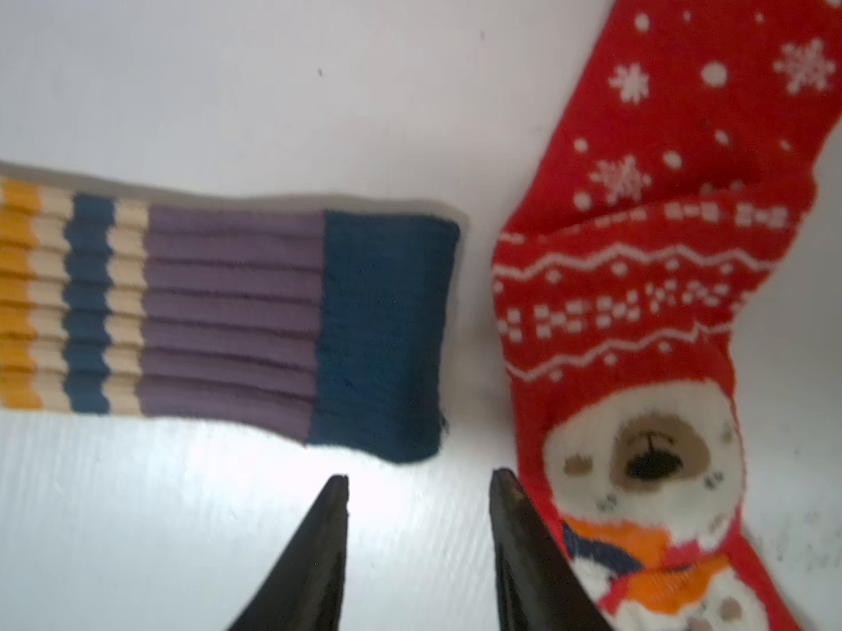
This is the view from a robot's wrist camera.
Prompt: distance left right from fingers to the red snowflake sock seen at [692, 239] in metres?
Response: right by 0.085

Prompt: Depth to the red snowflake sock seen at [692, 239], please. Measure in metres. Number only.
Response: 0.118

Prompt: Measure how far the red snowflake sock seen at [692, 239] sits above or below the gripper's centerline in the wrist view. Measure in metres.
Response: up by 0.046

